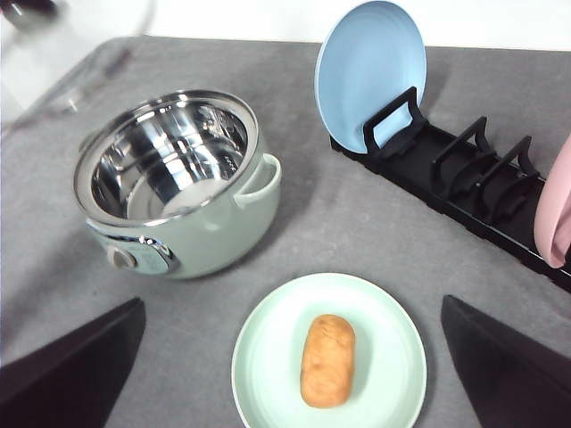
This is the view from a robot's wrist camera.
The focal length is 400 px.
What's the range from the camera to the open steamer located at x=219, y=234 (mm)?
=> approximately 466mm
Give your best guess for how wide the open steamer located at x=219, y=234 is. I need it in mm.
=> approximately 221mm
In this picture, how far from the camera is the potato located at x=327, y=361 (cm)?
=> approximately 39cm
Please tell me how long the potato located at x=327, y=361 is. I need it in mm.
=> approximately 88mm
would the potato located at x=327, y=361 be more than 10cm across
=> no
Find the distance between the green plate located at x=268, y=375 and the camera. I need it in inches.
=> approximately 17in
